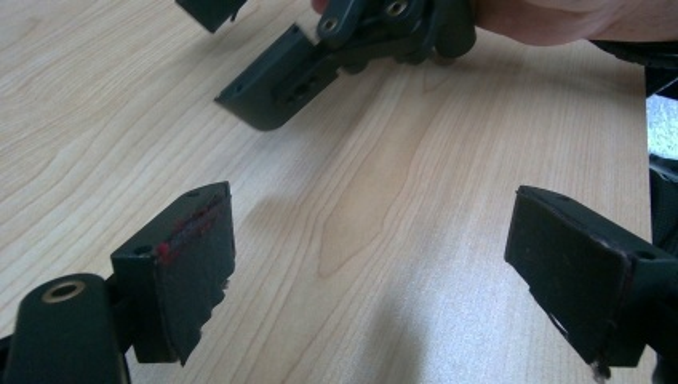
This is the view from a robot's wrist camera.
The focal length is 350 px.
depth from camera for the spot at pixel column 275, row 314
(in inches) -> 4.9 inches.
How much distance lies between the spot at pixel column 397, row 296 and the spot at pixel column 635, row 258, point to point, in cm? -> 8.3 centimeters.
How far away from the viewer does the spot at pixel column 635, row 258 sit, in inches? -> 2.4 inches.
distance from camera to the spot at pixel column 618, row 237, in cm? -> 6.9 centimeters.
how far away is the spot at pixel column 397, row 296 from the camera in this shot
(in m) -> 0.134 meters.
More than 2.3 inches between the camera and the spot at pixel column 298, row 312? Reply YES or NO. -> YES.
